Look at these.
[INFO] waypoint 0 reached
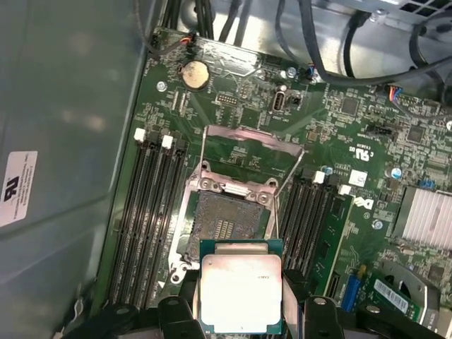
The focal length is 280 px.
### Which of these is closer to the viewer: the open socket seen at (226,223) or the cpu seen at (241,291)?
The cpu

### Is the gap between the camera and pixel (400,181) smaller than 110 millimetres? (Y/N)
N

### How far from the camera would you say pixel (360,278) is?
222 millimetres

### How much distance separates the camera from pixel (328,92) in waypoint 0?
220 millimetres

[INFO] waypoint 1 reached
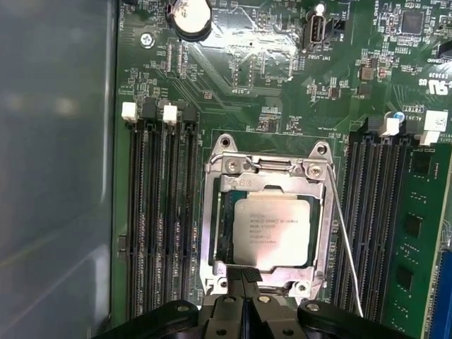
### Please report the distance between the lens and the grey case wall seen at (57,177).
110 millimetres

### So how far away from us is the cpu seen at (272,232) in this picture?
160 millimetres

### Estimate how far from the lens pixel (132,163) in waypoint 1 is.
159 millimetres

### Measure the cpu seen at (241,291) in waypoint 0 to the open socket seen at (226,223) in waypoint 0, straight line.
80 millimetres

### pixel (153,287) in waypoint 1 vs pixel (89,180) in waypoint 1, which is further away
Pixel (153,287) in waypoint 1

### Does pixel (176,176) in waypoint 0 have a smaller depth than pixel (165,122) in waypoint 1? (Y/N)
N

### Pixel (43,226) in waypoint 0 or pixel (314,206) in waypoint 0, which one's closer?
Pixel (43,226) in waypoint 0

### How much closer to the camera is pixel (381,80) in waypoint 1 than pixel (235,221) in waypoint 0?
63 millimetres

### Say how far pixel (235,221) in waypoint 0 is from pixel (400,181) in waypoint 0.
139 millimetres

